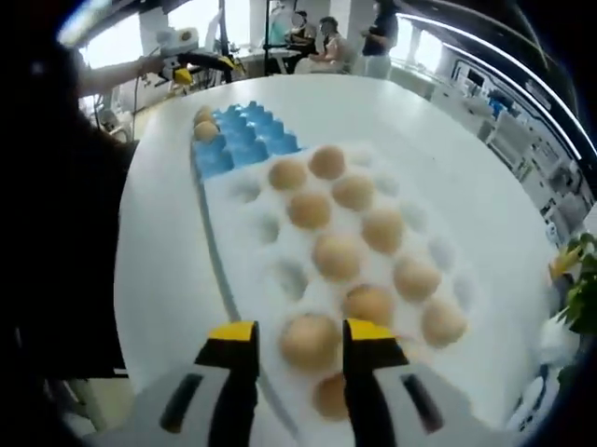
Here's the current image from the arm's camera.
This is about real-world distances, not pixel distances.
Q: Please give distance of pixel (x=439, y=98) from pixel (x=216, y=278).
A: 277.7 cm
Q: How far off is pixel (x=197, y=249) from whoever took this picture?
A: 18.4 cm
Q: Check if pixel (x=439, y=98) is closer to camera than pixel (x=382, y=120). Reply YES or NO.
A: NO
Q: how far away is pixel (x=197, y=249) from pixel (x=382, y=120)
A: 46.6 cm
